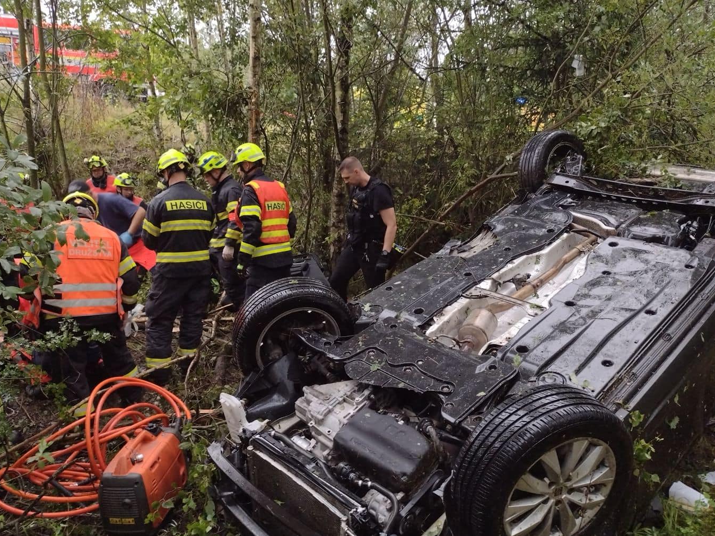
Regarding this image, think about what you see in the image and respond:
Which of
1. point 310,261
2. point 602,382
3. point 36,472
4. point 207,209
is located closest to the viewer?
point 602,382

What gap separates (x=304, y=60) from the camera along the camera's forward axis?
575 cm

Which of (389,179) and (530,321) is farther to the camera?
(389,179)

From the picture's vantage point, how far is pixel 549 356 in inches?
99.8

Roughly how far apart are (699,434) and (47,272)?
325 cm

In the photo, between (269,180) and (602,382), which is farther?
(269,180)

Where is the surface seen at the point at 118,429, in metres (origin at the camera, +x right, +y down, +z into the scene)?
(-1.30, 0.88, 2.89)

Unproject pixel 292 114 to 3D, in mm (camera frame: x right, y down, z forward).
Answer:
(-750, -1767, 6179)

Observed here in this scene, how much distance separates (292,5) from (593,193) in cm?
342

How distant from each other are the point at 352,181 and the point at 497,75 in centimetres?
279

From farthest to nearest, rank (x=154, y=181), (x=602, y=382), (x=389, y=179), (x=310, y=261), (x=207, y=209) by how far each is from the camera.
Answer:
(x=154, y=181)
(x=389, y=179)
(x=310, y=261)
(x=207, y=209)
(x=602, y=382)

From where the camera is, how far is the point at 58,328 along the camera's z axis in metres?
3.54

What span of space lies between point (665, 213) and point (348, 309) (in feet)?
7.79

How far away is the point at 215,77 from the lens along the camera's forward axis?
5.82 m

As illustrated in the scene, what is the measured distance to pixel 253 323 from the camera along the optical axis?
9.23 feet

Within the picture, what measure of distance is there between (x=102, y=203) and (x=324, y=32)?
296 cm

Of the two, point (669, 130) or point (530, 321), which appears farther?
point (669, 130)

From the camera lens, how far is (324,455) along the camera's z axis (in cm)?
231

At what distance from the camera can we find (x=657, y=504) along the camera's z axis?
2.63 meters

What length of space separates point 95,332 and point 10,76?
2223 mm

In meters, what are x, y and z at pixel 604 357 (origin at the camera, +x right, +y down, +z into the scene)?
(1.15, 0.42, 2.52)

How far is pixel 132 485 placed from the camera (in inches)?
97.6

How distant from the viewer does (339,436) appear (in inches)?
88.7
